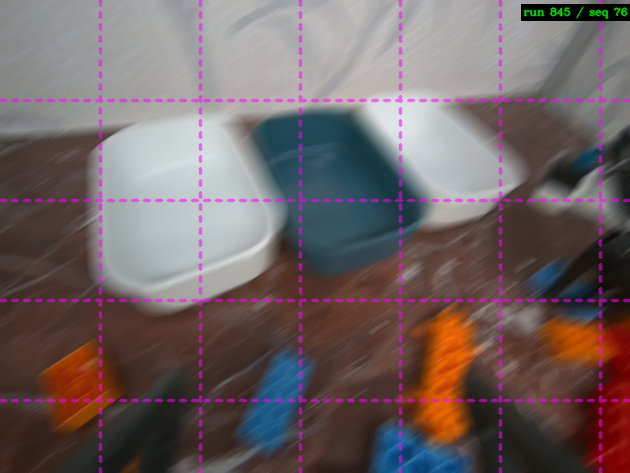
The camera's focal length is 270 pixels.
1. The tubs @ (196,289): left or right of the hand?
left
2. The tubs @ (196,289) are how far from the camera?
25.4 centimeters
